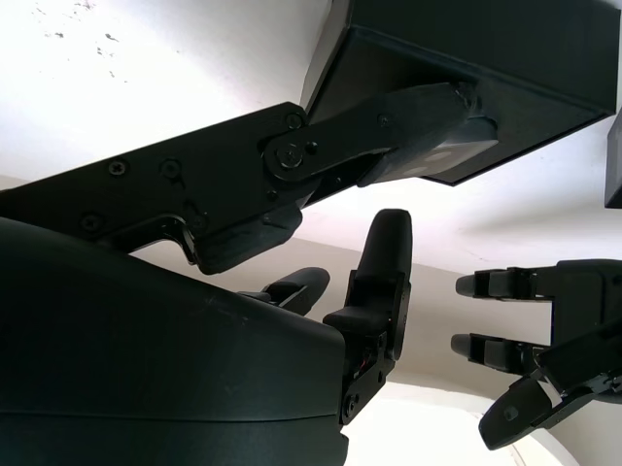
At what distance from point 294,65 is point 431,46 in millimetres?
99

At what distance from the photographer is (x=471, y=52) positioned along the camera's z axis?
0.360ft

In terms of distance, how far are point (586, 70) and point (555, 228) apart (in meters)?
0.29

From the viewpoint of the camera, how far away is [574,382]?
19.0cm

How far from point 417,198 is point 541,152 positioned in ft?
0.46

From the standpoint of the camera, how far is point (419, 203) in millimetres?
376

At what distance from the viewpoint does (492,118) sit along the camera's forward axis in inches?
5.04

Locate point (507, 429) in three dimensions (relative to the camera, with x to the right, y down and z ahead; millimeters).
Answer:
(104, 108, 209)

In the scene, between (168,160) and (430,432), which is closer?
(168,160)

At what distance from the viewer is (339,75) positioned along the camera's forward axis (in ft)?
0.38

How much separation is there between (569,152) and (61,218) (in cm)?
25.2

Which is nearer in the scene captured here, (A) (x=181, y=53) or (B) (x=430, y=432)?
(A) (x=181, y=53)

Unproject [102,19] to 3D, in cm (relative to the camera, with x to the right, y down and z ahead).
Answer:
(-10.4, -10.3, 18.2)

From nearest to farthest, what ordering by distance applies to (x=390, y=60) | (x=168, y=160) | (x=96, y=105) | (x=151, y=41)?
(x=168, y=160), (x=390, y=60), (x=151, y=41), (x=96, y=105)

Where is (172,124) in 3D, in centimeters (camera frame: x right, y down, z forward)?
(-11.0, -8.2, 28.5)

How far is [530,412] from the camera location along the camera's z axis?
0.20 m

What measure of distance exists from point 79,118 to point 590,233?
0.47m

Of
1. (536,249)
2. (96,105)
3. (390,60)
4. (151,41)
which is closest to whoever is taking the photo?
(390,60)

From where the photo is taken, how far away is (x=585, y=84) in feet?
0.39

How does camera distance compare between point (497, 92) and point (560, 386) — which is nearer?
point (497, 92)

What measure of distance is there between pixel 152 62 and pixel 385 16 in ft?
0.52

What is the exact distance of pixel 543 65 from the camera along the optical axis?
11.5 cm

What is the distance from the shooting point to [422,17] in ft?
0.35
